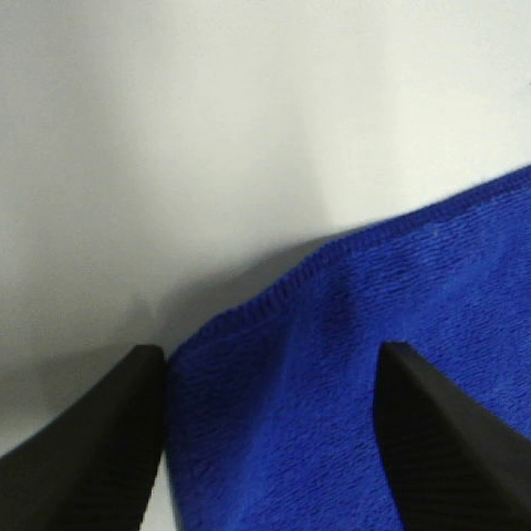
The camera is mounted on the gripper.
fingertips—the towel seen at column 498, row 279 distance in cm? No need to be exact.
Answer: 9
